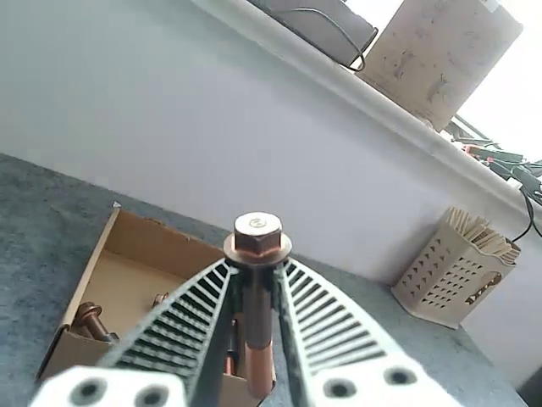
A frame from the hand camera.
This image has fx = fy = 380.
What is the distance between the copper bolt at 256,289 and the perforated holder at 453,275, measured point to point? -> 53.3 cm
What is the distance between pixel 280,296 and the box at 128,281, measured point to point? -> 28.9 cm
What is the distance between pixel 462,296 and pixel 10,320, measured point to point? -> 59.3 cm
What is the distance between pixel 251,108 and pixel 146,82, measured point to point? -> 12.1 cm
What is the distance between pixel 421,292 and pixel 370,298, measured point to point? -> 8.0 cm
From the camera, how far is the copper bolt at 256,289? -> 12.3 cm
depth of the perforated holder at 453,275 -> 57.2 cm
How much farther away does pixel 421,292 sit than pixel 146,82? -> 18.6 cm
